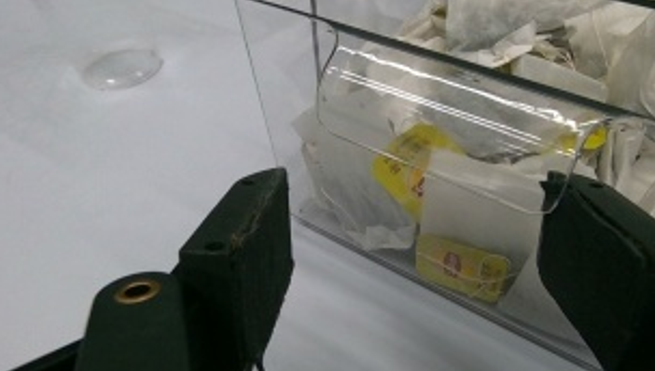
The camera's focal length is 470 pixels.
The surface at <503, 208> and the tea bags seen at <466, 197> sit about 11 mm from each other.
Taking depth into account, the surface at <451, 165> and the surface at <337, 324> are 85 mm apart.
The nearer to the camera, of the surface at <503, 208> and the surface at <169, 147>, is the surface at <503, 208>.
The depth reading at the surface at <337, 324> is 177 mm.
